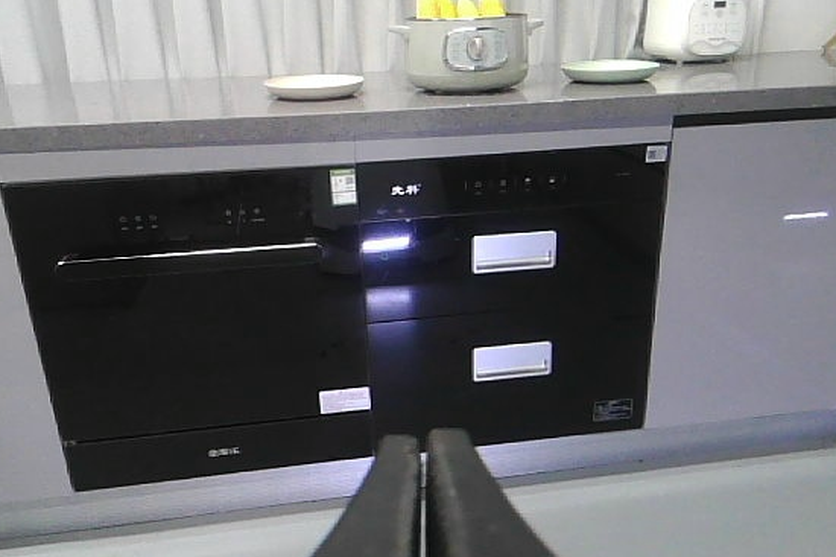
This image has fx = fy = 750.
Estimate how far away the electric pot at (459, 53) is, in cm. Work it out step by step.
Physical size ≈ 23.0 cm
Edges: (406, 56), (526, 51)
Apparent size = √((526 − 406)² + (56 − 51)²) = 120 px
Distance = focal length × physical size ÷ apparent size = 750 × 23.0 ÷ 120 = 143.8 cm
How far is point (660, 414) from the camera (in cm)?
166.3
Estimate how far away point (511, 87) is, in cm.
152.7
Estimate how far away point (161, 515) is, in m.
1.563
